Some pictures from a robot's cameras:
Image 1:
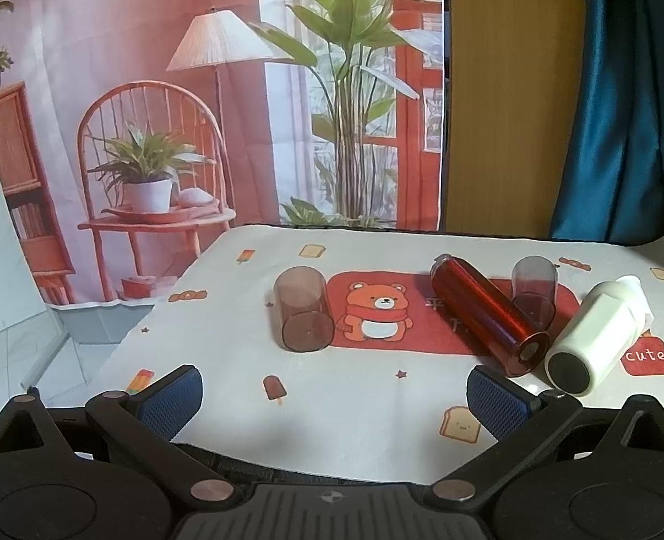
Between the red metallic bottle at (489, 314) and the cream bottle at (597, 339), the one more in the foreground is the cream bottle.
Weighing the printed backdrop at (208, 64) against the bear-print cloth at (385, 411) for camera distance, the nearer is the bear-print cloth.
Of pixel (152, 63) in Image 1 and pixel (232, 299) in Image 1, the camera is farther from pixel (152, 63) in Image 1.
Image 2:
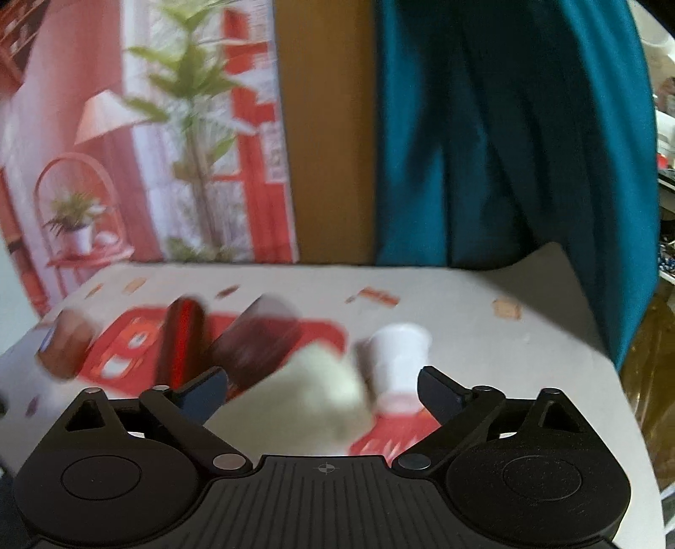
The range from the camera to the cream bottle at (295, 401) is 0.21 meters.
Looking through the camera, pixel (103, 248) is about 0.79 meters away.
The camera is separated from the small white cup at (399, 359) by 0.27 meters.
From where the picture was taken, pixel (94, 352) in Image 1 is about 1.21 meters away.
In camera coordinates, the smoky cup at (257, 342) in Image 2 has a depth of 0.30 meters.
